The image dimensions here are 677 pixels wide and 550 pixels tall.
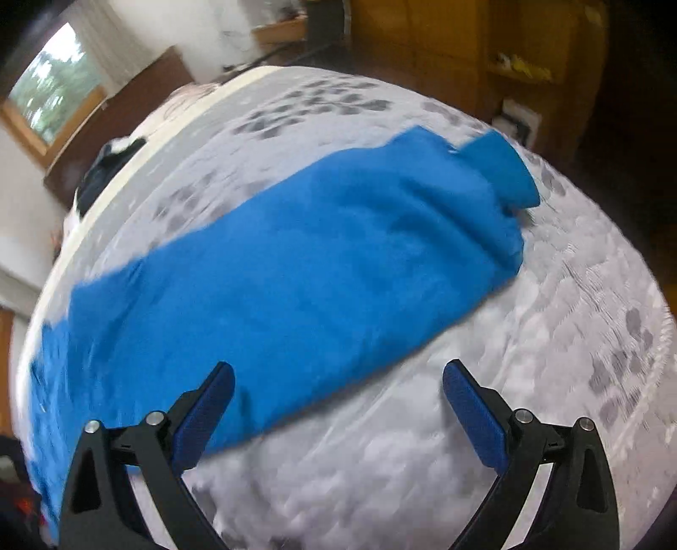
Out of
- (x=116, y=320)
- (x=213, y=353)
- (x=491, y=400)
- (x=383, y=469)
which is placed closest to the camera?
(x=491, y=400)

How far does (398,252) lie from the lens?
0.425ft

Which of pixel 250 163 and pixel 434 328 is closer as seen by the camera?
pixel 434 328

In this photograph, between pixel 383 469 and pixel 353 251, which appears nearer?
pixel 383 469

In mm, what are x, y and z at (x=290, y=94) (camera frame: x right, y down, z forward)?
(-58, -233, 248)

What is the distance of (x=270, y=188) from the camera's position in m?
0.17

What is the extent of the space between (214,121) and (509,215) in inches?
14.54

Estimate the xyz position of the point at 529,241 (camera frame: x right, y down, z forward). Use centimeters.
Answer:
(12.1, -2.8, 12.9)

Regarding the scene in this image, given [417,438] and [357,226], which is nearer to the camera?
[417,438]

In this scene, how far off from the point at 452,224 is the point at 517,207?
0.06m

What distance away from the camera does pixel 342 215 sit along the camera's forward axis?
144 millimetres

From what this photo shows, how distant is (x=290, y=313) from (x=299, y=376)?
1.28 inches

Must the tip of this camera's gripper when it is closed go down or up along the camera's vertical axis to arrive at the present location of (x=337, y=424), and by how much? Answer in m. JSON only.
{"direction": "down", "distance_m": 0.030}

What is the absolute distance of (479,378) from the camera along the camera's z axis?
10.8 cm

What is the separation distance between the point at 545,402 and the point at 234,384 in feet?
0.52

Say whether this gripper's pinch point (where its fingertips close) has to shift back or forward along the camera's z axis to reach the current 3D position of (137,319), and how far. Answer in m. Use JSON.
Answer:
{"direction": "forward", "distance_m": 0.025}

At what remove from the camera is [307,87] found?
25.0 centimetres

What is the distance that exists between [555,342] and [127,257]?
1.243ft

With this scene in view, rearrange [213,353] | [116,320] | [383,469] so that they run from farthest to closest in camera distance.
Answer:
[116,320] > [213,353] > [383,469]

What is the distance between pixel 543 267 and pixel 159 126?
2149mm

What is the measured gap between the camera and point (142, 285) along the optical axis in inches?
6.42

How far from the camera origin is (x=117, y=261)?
22.4 centimetres

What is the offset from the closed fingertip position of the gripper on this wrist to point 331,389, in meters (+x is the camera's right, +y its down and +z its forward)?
(-0.004, 0.011, -0.015)

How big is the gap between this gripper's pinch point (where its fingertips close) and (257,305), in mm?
53

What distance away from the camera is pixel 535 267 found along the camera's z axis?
4.81 inches

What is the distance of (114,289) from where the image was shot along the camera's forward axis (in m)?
0.17

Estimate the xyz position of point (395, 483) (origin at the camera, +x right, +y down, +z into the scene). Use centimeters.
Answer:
(2.8, 9.4, 9.6)
